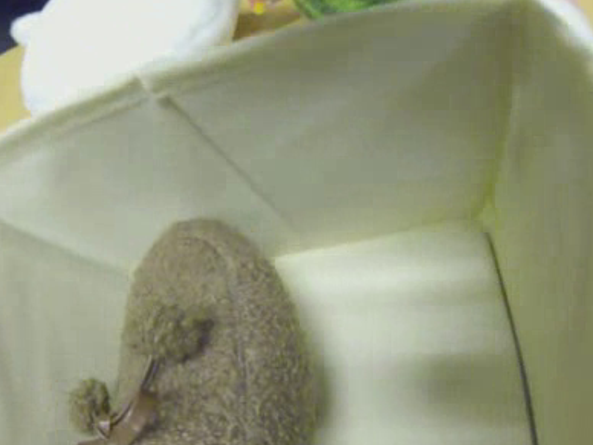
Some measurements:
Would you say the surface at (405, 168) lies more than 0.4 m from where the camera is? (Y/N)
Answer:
N
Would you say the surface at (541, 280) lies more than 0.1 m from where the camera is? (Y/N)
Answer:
Y
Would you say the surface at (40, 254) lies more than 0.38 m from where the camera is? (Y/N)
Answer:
N
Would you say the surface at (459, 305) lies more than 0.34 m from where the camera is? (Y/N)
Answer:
N
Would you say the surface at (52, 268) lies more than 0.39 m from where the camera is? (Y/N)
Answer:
N
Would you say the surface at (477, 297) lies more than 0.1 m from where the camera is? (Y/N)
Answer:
Y
